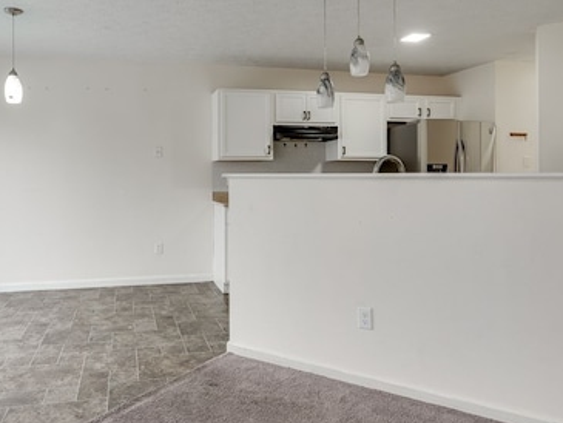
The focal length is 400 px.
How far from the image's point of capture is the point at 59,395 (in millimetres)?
2233

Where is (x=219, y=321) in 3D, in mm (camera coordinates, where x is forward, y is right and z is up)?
(3569, -572, -949)

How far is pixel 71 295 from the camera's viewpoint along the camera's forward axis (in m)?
4.03

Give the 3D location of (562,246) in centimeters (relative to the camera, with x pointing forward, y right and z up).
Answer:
(229, 132, -15)

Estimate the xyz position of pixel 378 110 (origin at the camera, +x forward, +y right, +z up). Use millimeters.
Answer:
(5064, 1097, 1230)

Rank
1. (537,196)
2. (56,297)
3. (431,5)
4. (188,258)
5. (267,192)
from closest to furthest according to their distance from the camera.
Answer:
1. (537,196)
2. (267,192)
3. (431,5)
4. (56,297)
5. (188,258)

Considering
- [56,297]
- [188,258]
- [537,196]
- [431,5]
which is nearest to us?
[537,196]

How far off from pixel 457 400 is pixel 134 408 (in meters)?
1.73

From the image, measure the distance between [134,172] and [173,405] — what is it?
2.91 m

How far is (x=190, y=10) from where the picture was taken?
118 inches

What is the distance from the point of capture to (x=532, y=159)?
511 cm

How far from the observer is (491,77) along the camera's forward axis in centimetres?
503

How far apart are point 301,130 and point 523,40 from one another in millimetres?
2239

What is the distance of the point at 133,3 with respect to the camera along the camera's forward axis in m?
2.78

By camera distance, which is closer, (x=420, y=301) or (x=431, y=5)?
(x=420, y=301)

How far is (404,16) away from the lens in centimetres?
348

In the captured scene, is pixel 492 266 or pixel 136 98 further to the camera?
pixel 136 98

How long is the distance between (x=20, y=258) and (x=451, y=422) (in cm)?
412

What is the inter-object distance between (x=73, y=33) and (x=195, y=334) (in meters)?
2.85

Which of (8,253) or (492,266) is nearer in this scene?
(492,266)

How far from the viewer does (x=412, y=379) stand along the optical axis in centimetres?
256

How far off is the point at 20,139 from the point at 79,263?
5.02 ft

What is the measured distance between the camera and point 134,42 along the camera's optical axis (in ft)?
12.0
